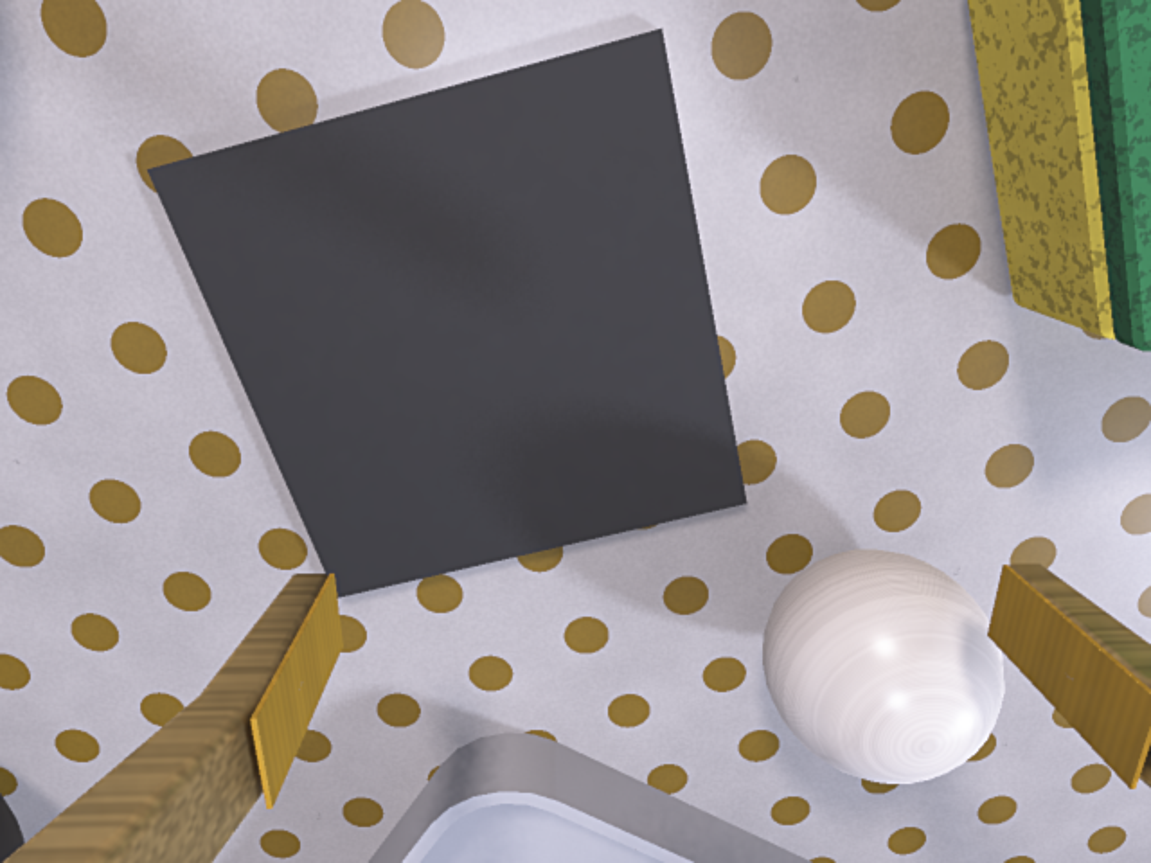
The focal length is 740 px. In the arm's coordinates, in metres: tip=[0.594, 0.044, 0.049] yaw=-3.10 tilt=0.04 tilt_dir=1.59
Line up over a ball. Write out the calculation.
Ball: pixel (883, 666)
Going straight down, the gripper lands at: (637, 470)
Offset right in the image ≈ 0.038 m
Offset up in the image ≈ -0.020 m
Image right, in the arm's axes = (cos(yaw), sin(yaw)) = (cos(-3.10), sin(-3.10)) = (-0.999, -0.042)
Image up, in the arm's axes = (-sin(yaw), cos(yaw)) = (0.042, -0.999)
Move = offset right * image right + offset up * image up = 0.038 * (-0.999, -0.042) + (-0.020) * (0.042, -0.999) = (-0.039, 0.018) m
Goal = tip + move = (0.594, 0.044) + (-0.039, 0.018) = (0.555, 0.062) m
Distance to move = sqrt((-0.039)^2 + 0.018^2) = 0.043 m
Lined up already (within 0.02 m)? 0.043 >= 0.02, so no
